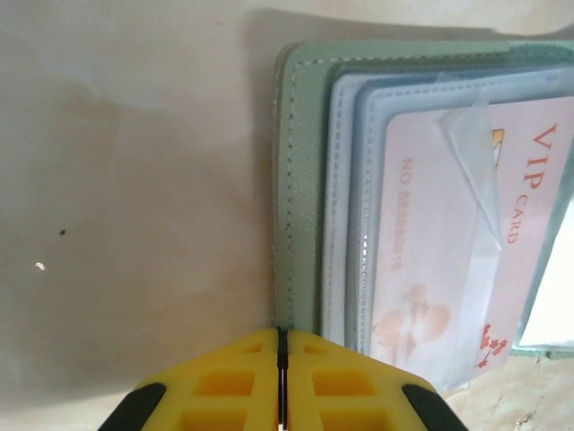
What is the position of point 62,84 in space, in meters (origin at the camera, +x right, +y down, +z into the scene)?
(-0.038, -0.023, 0.061)

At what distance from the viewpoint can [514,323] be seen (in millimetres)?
109

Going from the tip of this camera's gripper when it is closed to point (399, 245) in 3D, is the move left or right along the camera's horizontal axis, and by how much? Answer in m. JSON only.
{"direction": "right", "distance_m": 0.027}

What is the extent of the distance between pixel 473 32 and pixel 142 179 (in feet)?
0.270

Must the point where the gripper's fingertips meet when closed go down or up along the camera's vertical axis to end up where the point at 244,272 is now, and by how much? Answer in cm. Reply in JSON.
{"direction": "up", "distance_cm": 2.1}

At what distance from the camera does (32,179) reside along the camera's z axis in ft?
0.214

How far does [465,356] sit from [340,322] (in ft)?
0.156

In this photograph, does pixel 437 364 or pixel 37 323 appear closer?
pixel 37 323

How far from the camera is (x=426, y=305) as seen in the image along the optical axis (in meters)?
0.093

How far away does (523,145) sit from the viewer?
83 millimetres

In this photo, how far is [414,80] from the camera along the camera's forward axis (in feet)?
0.235

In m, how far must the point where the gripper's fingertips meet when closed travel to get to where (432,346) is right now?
0.043

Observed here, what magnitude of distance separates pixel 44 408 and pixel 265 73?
3.66 inches

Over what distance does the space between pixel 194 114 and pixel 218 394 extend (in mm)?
56

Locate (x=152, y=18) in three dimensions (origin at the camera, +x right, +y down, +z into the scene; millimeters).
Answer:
(-23, -35, 62)

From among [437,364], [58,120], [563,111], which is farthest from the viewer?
[437,364]

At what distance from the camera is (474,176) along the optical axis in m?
0.082

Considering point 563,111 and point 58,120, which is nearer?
point 58,120

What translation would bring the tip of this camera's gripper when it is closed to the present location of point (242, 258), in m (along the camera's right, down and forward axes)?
(-0.010, -0.025, -0.008)

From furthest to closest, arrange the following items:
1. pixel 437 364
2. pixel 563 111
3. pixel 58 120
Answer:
pixel 437 364 → pixel 563 111 → pixel 58 120

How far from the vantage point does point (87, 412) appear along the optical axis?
0.088 metres

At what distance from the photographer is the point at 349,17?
0.072 meters

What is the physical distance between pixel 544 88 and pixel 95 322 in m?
0.116

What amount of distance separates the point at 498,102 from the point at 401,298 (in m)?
0.051

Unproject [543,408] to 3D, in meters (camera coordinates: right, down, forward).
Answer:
(0.124, 0.089, 0.165)

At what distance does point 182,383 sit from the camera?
0.209 ft

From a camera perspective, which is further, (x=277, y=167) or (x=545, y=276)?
(x=545, y=276)
